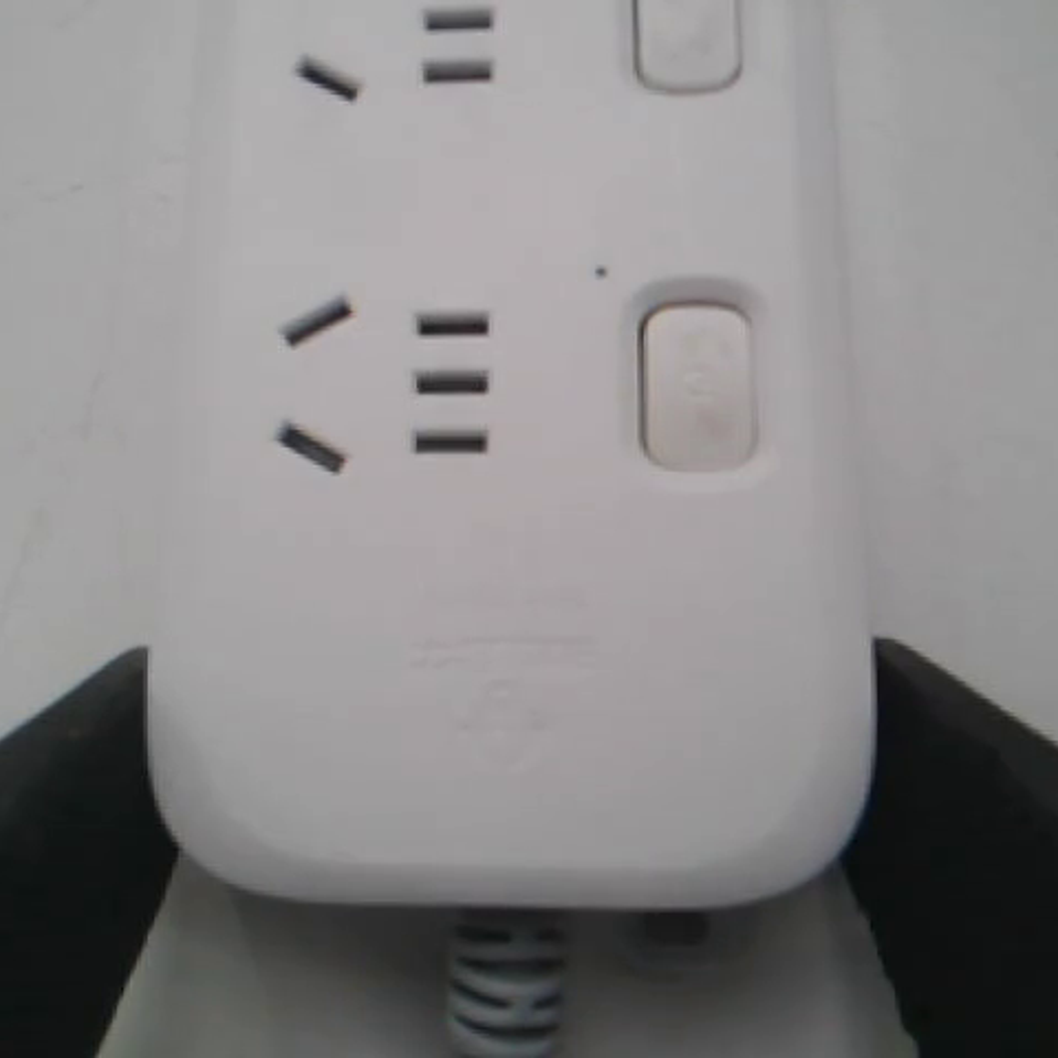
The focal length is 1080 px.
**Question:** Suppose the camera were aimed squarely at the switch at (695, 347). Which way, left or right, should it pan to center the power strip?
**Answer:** Left

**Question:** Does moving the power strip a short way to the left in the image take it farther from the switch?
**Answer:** Yes

